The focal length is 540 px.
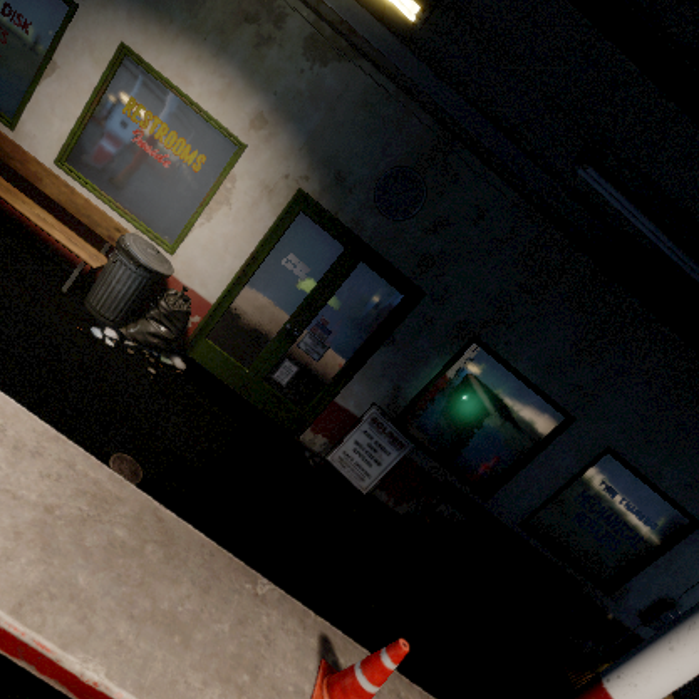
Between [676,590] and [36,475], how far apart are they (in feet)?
27.2

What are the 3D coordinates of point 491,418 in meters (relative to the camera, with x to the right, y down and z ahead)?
(1.81, 0.90, 7.10)

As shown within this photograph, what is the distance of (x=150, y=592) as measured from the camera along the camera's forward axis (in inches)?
129

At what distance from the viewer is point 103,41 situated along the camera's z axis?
5833 millimetres

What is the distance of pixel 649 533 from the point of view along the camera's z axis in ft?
24.8

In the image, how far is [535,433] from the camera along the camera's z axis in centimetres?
716

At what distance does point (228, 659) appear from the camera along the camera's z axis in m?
3.31

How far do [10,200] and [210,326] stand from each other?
263cm

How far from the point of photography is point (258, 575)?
4.14 meters

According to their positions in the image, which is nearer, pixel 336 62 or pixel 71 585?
pixel 71 585

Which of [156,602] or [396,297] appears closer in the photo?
[156,602]

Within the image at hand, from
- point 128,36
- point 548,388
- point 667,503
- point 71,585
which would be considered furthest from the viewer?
point 667,503

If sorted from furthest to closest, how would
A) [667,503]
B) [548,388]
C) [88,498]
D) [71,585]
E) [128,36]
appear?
1. [667,503]
2. [548,388]
3. [128,36]
4. [88,498]
5. [71,585]

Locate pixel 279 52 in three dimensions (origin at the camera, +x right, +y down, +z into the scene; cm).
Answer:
(-78, -319, 589)

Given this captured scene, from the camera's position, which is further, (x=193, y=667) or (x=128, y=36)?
(x=128, y=36)

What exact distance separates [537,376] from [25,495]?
5741 mm

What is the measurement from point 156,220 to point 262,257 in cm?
136

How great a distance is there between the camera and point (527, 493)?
24.1 ft

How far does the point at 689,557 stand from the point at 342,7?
8042mm

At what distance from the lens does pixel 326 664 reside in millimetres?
3843

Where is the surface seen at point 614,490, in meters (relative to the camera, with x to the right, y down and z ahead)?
(3.46, 1.87, 7.38)

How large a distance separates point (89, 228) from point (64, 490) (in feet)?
13.2

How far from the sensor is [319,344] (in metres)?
6.88
